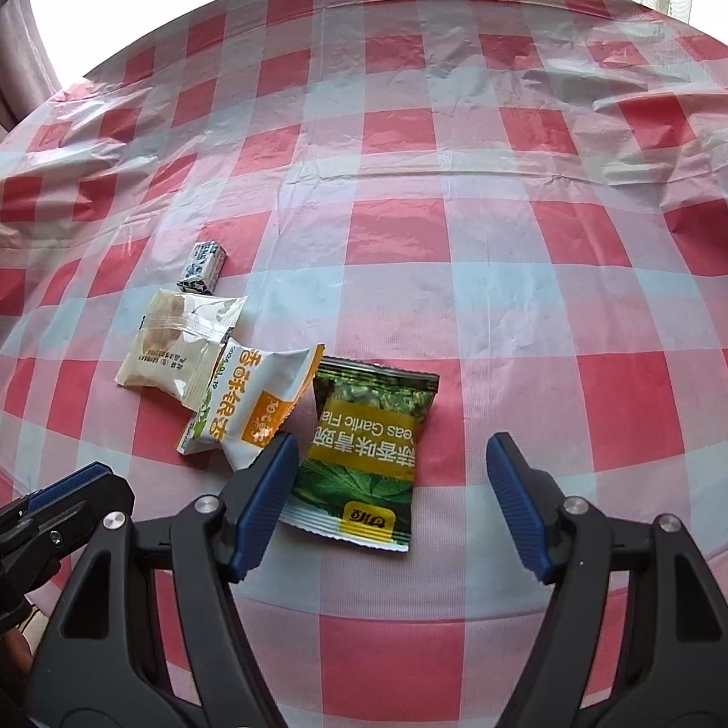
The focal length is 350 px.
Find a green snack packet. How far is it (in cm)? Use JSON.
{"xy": [351, 490], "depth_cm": 11.6}
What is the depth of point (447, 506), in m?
0.12
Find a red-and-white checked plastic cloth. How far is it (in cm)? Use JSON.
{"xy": [570, 209], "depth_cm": 18.9}
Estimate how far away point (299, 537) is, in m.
0.12
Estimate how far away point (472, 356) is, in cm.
15.0
